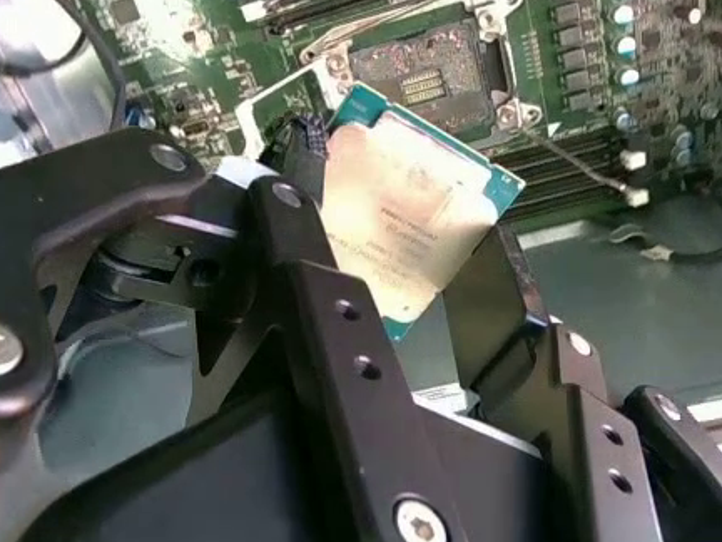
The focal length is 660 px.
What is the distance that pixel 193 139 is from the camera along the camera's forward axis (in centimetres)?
33.0

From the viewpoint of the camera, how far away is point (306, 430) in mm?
77

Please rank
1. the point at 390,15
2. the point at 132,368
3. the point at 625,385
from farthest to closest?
the point at 132,368
the point at 390,15
the point at 625,385

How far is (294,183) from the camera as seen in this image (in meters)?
0.13

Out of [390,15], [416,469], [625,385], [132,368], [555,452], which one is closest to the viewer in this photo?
[416,469]

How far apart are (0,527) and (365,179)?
0.343 feet

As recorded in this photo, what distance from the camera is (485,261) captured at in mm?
154

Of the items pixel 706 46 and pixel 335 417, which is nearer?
pixel 335 417

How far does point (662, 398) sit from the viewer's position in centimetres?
12.1

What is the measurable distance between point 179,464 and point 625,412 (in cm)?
8.6

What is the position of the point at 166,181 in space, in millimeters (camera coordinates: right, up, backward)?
(-30, 14, -101)

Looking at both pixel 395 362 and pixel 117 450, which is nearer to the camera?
pixel 395 362

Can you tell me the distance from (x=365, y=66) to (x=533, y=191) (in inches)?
4.23

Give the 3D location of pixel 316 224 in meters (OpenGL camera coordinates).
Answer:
(-0.007, 0.008, -0.110)

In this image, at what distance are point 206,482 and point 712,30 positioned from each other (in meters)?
0.32

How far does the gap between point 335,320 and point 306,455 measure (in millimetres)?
19

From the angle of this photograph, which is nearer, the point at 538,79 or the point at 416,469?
the point at 416,469

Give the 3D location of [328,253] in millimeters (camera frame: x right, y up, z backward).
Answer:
(-5, 3, -104)

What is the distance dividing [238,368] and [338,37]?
0.23 meters

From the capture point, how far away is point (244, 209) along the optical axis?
114 mm

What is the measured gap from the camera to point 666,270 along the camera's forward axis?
301 mm

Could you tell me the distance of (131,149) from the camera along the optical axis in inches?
4.02

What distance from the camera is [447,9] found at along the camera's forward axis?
294 mm
